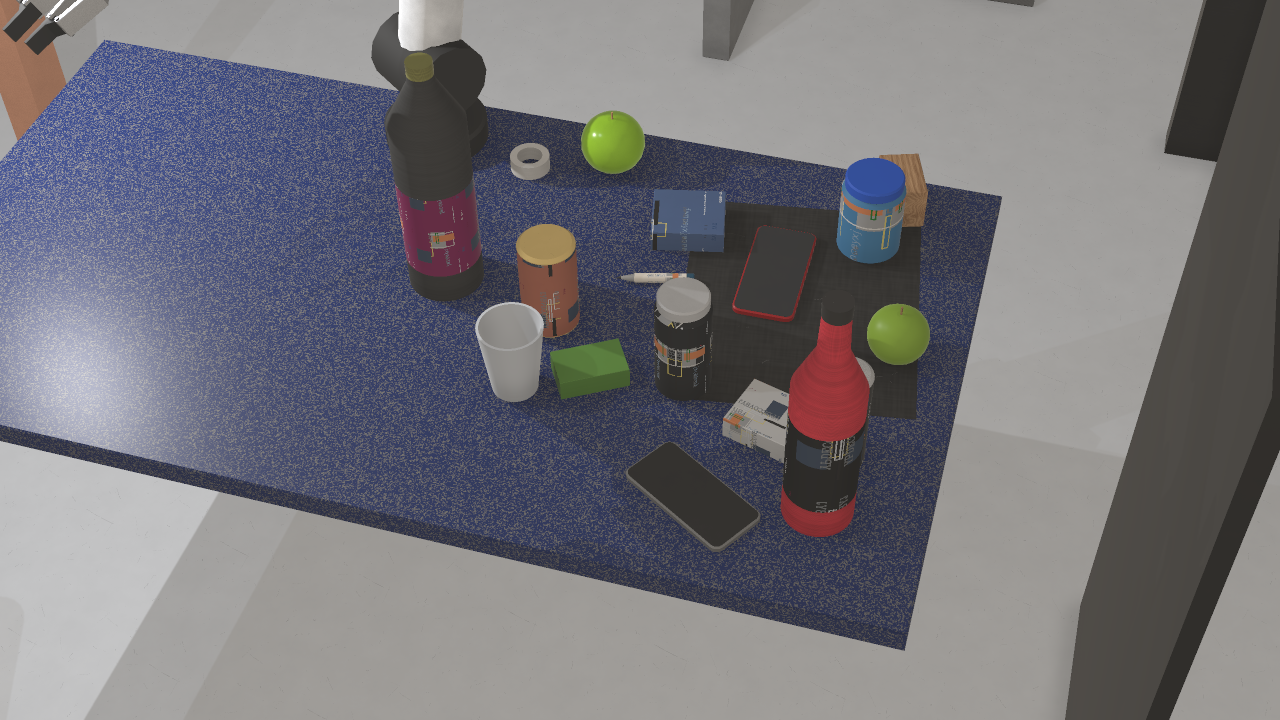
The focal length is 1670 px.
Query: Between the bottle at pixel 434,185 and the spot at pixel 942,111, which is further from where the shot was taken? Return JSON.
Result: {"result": "spot at pixel 942,111"}
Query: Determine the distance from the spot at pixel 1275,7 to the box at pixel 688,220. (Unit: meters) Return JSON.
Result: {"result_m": 0.69}
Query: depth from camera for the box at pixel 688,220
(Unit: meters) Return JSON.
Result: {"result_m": 2.00}
